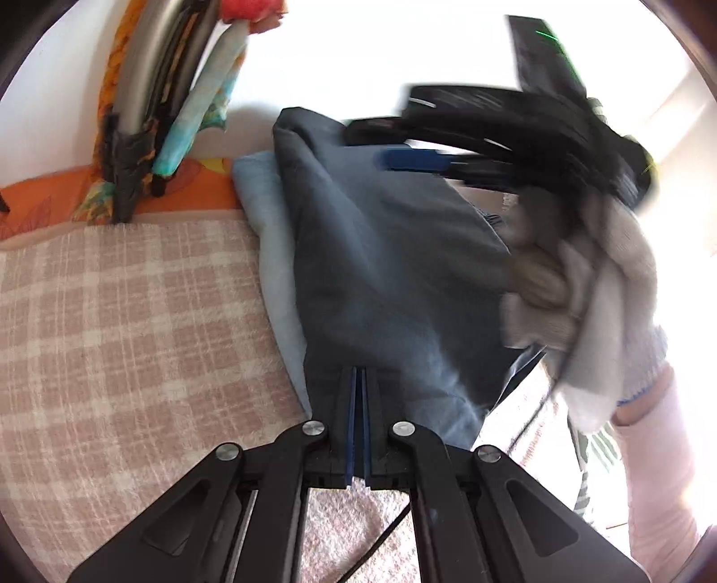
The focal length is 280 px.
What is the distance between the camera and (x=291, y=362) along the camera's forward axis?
0.530ft

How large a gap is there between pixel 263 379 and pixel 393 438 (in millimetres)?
111

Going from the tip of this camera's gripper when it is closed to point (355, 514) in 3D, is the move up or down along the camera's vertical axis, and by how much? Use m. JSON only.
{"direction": "down", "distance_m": 0.105}

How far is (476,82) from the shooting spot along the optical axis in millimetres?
270

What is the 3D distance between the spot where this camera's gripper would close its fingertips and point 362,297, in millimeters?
50

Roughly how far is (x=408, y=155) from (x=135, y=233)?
0.20m

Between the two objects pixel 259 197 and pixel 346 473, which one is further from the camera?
pixel 259 197

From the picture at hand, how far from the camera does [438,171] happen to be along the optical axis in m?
0.15

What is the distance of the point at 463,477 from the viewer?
61 mm

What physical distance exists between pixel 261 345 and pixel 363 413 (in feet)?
0.33

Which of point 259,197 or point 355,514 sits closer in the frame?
point 355,514

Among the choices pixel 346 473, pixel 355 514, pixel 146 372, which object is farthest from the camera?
pixel 355 514

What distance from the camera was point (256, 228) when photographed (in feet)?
0.65

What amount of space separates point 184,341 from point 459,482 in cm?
15.8

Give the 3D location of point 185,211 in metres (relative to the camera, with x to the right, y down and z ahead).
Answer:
(-0.139, -0.073, 0.183)

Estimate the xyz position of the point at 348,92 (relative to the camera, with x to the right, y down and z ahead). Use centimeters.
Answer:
(-1.0, -23.3, 24.2)

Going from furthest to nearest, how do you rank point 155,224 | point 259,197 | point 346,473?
point 259,197 → point 155,224 → point 346,473

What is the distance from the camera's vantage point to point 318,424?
0.258 feet

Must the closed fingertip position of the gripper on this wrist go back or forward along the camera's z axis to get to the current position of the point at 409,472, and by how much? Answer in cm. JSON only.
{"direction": "back", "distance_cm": 6.7}

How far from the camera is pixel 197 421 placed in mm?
124

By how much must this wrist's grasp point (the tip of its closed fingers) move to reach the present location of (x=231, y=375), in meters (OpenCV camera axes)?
(-0.076, 0.010, 0.018)

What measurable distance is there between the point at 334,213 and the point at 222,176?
13.4 cm

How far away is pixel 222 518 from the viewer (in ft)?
0.14

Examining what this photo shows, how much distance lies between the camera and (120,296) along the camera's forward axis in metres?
0.13

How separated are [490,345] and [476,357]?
1.6 centimetres

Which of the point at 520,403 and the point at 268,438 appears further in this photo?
the point at 520,403

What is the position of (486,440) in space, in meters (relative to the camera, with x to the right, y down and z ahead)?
(0.134, 0.144, 0.235)
